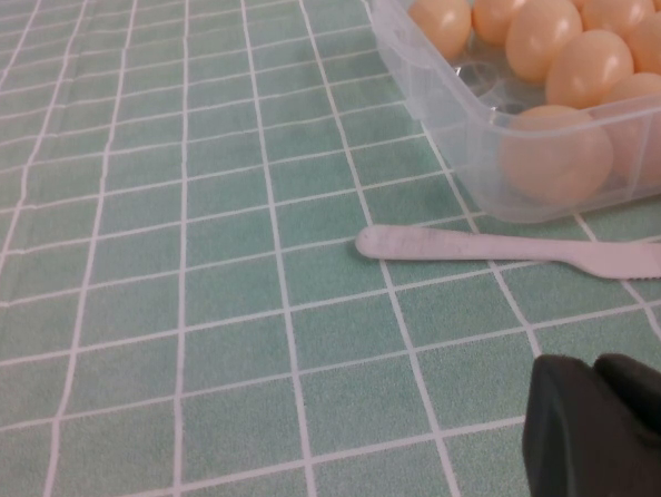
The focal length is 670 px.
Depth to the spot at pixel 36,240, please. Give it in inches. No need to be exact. Roughly 15 in from the viewpoint.
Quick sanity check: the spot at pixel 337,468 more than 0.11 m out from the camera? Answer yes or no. yes
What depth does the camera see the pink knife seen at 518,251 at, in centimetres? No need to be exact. 31 cm.
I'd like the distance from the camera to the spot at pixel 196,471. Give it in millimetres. 246 mm from the camera.
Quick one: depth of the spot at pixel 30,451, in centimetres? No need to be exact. Maybe 27 cm.
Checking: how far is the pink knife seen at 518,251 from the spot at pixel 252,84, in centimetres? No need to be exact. It comes to 25 cm.
